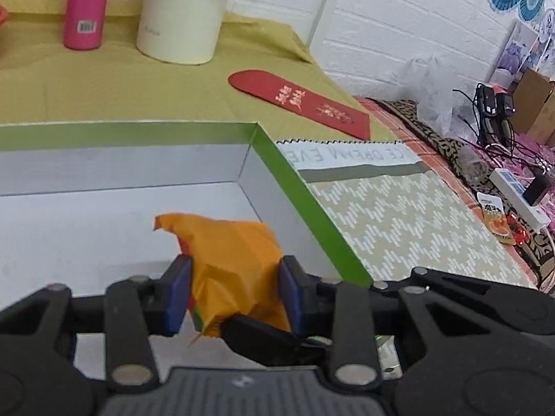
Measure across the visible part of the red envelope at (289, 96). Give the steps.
True size ≈ 23.0 cm
Edge pixels: (232, 73), (370, 129)
Apparent size = √((370 − 232)² + (129 − 73)²) = 149 px
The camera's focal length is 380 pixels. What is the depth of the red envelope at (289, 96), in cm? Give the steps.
Distance from the camera = focal length × true size / apparent size = 380 × 23.0 / 149 = 58.7 cm
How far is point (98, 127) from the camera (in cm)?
26.8
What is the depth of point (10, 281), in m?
0.214
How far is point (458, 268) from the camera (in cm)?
36.1
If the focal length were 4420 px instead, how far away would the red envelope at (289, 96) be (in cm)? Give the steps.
Distance from the camera = focal length × true size / apparent size = 4420 × 23.0 / 149 = 682.3 cm
